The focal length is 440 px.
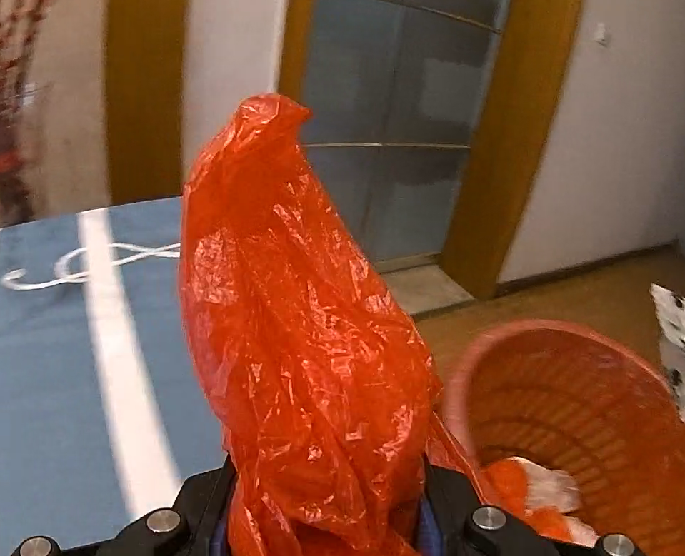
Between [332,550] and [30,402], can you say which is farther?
[30,402]

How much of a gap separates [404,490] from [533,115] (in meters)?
1.579

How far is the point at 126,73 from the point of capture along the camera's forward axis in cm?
68.6

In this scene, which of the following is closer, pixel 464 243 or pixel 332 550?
pixel 332 550

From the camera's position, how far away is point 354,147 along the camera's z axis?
55.84 inches

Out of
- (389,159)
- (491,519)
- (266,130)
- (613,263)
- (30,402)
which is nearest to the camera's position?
(491,519)

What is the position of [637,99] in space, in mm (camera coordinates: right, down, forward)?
(1382, -881, 1609)

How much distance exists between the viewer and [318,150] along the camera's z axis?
1360mm

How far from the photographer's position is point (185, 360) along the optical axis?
0.273 m

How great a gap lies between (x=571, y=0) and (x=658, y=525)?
1.493 m

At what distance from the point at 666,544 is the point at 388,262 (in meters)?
1.586

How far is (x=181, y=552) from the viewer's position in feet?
0.209

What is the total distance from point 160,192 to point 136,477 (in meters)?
0.770

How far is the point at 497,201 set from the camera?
62.79 inches

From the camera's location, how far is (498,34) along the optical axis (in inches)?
55.36

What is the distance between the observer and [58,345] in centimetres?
26.1

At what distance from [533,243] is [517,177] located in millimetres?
406

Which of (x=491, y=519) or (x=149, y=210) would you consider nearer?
(x=491, y=519)

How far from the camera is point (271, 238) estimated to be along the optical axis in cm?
9.1

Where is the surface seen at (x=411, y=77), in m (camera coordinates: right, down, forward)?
(0.231, -0.679, 1.362)

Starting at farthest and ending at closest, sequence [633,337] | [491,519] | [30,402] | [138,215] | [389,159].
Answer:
[633,337], [389,159], [138,215], [30,402], [491,519]

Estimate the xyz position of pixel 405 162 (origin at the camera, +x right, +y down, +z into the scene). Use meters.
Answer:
(0.228, -0.423, 1.554)

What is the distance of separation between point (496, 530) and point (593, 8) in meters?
1.759
